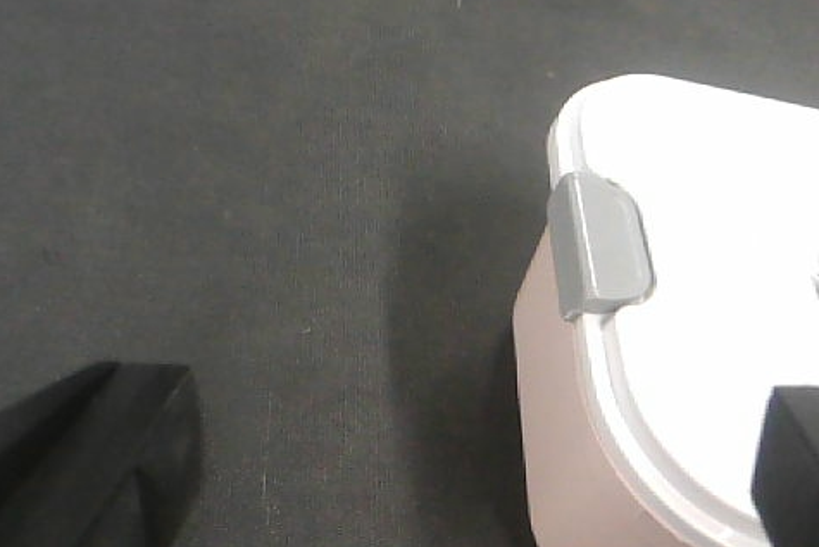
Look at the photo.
Tell me how far it is between the white bin @ 709,202 and the grey latch @ 599,244.
~63 millimetres
the grey latch @ 599,244 how wide
~36 millimetres
